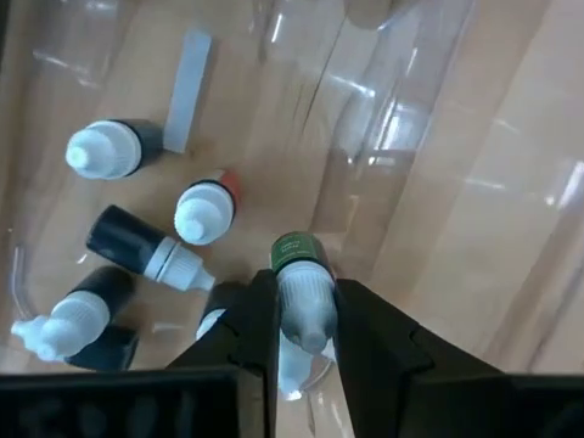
Q1. In this picture, how far from the camera is the food coloring near <205, 209>, in inches? Round it. Leave out the unit.
A1. 5

Q2. In this picture, how far from the camera is the spot at <276, 145>, in inches? Round it. Leave out the unit.
A2. 6

Q3. In this picture, how far from the camera is the spot at <129, 146>, in inches? Round it. Leave out the unit.
A3. 5

Q4. In this picture, how far from the camera is the spot at <180, 112>, in inches? Round it. Leave out the unit.
A4. 6

Q5. In this picture, how far from the camera is the spot at <518, 123>, in inches? Round it. Leave out the unit.
A5. 6

Q6. In this picture, how far from the camera is the spot at <436, 228>, in inches? Round it. Leave out the unit.
A6. 6

Q7. Quick one: depth of the spot at <410, 284>, in inches? Round it. Leave out the unit.
A7. 7

Q8. Estimate how far from the lens the spot at <268, 133> is. I need it in inches. Round it. Leave out the unit.
A8. 6

